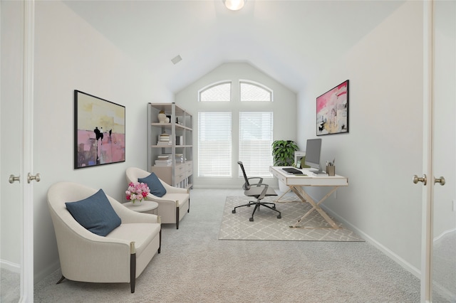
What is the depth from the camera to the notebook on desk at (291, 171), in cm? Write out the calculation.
Opposite edges: (282, 168), (303, 174)
Actual span parallel to the image plane ~ 35.9 cm
Apparent span = sqrt((303 - 282)**2 + (174 - 168)**2) = 22 px
Focal length ~ 210 px
Depth = focal length * actual span / apparent span = 210 * 35.9 / 22 = 342.7 cm
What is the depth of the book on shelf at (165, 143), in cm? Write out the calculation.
Opposite edges: (157, 143), (171, 143)
Actual span parallel to the image plane ~ 30.7 cm
Apparent span = 171 - 157 = 14 px
Depth = focal length * actual span / apparent span = 210 * 30.7 / 14 = 460.5 cm
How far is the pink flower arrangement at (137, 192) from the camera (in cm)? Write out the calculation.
Opposite edges: (125, 192), (149, 193)
Actual span parallel to the image plane ~ 31.7 cm
Apparent span = sqrt((149 - 125)**2 + (193 - 192)**2) = 24 px
Depth = focal length * actual span / apparent span = 210 * 31.7 / 24 = 277.4 cm
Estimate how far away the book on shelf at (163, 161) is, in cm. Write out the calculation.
Opposite edges: (154, 162), (171, 161)
Actual span parallel to the image plane ~ 34.6 cm
Apparent span = sqrt((171 - 154)**2 + (162 - 161)**2) = 17 px
Depth = focal length * actual span / apparent span = 210 * 34.6 / 17 = 427.4 cm
